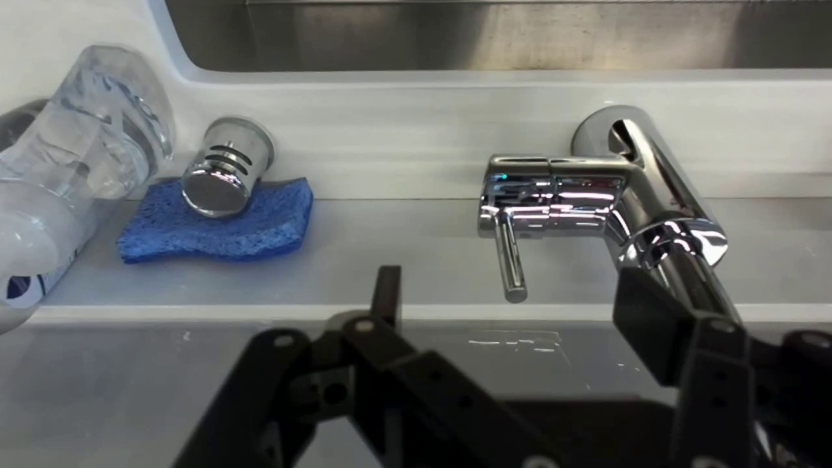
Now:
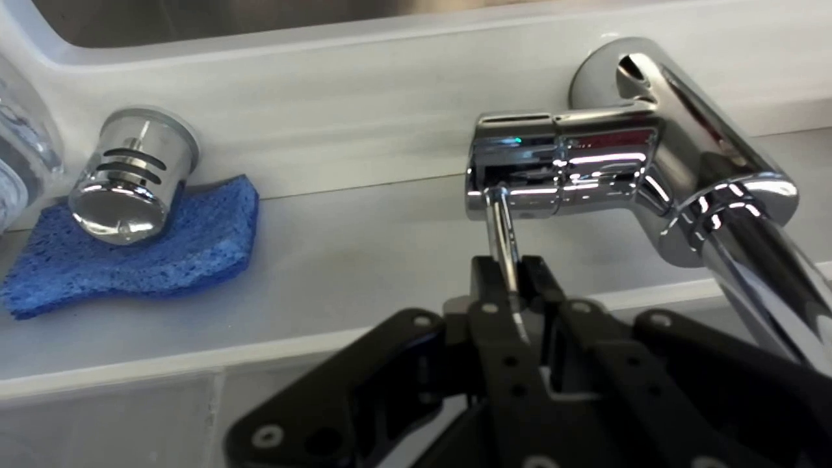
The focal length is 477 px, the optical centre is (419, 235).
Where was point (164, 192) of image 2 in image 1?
[248, 181]
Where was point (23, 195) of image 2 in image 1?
[146, 173]
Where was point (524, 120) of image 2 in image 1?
[526, 161]
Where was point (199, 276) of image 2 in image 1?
[263, 248]
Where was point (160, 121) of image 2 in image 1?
[250, 129]
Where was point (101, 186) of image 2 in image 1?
[205, 171]
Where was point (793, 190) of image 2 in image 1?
[722, 235]
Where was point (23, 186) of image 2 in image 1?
[147, 166]
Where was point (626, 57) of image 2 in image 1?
[620, 121]
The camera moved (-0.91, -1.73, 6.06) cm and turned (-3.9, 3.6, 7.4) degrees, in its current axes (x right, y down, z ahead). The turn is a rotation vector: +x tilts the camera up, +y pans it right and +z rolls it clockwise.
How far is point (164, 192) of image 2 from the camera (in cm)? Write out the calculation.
In image 1: (248, 181)
Lens distortion: small
With the camera's turn undone = (248, 181) rotated by (3.9, -3.6, -7.4) degrees = (204, 171)
Disparity in x = 204 - 164 = 40 px
Pixels from centre = 204 - 419 = -215 px
Depth = (focal length · move right - pixels from centre · move ahead) / disparity = (477 · (-0.91) - (-215) · 6.06) / 40 = (-434.07 - (-1302.9)) / 40 = 868.83 / 40 = 21.7 cm
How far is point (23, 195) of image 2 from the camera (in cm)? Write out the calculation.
In image 1: (146, 173)
Lens distortion: small
With the camera's turn undone = (146, 173) rotated by (3.9, -3.6, -7.4) degrees = (94, 176)
Disparity in x = 94 - 23 = 71 px
Pixels from centre = 94 - 419 = -325 px
Depth = (focal length · move right - pixels from centre · move ahead) / disparity = (477 · (-0.91) - (-325) · 6.06) / 71 = (-434.07 - (-1969.5)) / 71 = 1535.43 / 71 = 21.6 cm
